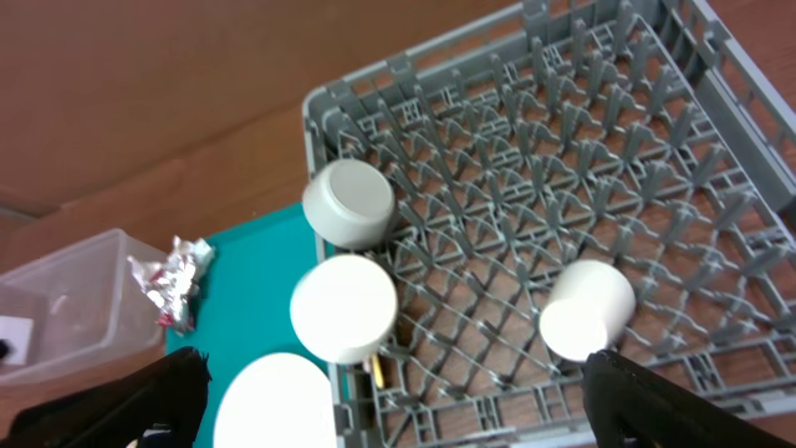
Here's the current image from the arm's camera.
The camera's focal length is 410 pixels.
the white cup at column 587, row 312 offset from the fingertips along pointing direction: 20.5 cm.
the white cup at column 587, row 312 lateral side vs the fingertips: Right.
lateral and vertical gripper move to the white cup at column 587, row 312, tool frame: Right 16.1 cm, down 13.9 cm.
